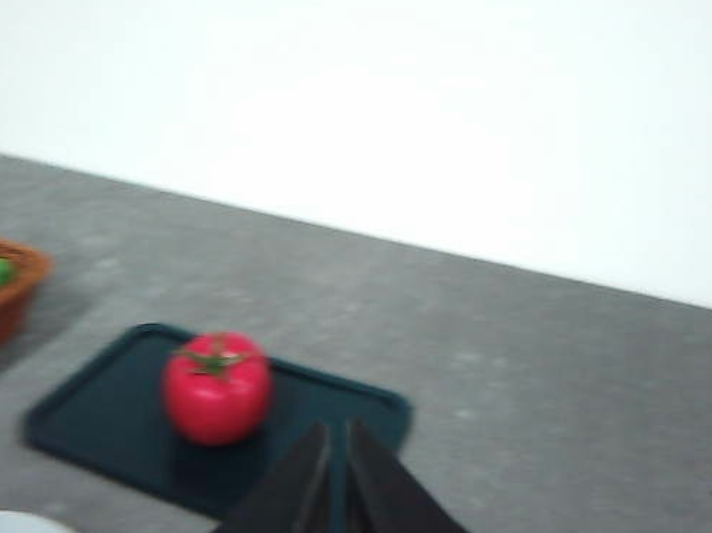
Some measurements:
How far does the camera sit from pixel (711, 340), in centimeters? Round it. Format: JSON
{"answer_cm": 65}

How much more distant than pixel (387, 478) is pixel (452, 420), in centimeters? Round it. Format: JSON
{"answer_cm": 43}

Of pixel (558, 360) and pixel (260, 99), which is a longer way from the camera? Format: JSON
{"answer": "pixel (260, 99)"}

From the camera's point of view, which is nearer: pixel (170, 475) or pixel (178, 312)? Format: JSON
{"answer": "pixel (170, 475)"}

